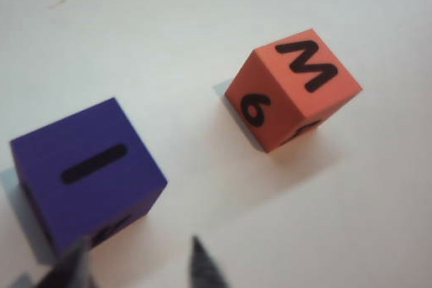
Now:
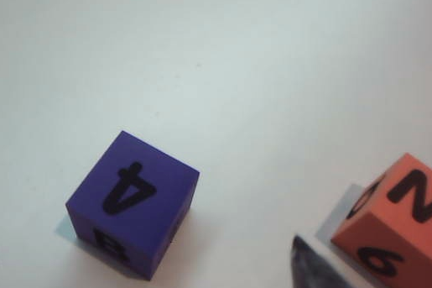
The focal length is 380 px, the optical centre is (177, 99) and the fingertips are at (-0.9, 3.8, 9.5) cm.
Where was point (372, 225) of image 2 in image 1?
[254, 66]
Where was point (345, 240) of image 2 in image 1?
[234, 92]
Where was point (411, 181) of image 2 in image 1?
[302, 46]
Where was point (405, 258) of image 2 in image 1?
[271, 99]
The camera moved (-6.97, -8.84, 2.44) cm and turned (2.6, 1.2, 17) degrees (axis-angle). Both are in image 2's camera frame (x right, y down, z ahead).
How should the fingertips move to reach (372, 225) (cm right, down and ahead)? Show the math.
In image 1: (254, 66)
Lens distortion: small
With the camera's turn undone = (254, 66) rotated by (-2.6, -1.2, -17) degrees = (235, 63)
Disparity in y = 63 - 225 = -162 px
Pixels from centre = 63 - 99 = -36 px
Depth = (focal length × move down - pixels from centre × move ahead) / disparity = (380 × (-8.84) - (-36) × 2.44) / (-162) = (-3359.2 - (-87.84)) / (-162) = -3271.36 / (-162) = 20.2 cm
Right of the camera = (x - centre x) × depth / focal length = (372 - 177) × 20.2 / 380 = 10.4 cm
Down from the camera = (y - centre y) × depth / focal length = (225 - 99) × 20.2 / 380 = 6.7 cm
Offset = (right, down, depth) - fingertips = (10.4, 6.7, 20.2) - (-0.9, 3.8, 9.5) = (11.3, 2.9, 10.7) cm
Would the fingertips close on that exact spot? no
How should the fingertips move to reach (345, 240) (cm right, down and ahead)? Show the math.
In image 1: (234, 92)
Lens distortion: small
With the camera's turn undone = (234, 92) rotated by (-2.6, -1.2, -17) degrees = (224, 94)
Disparity in y = 94 - 240 = -146 px
Pixels from centre = 94 - 99 = -5 px
Depth = (focal length × move down - pixels from centre × move ahead) / disparity = (380 × (-8.84) - (-5) × 2.44) / (-146) = (-3359.2 - (-12.2)) / (-146) = -3347 / (-146) = 22.9 cm
Right of the camera ≈ 10.0 cm
Down from the camera ≈ 8.4 cm
Offset = (right, down, depth) - fingertips = (10.0, 8.4, 22.9) - (-0.9, 3.8, 9.5) = (10.9, 4.6, 13.4) cm
Would the fingertips close on that exact spot? no
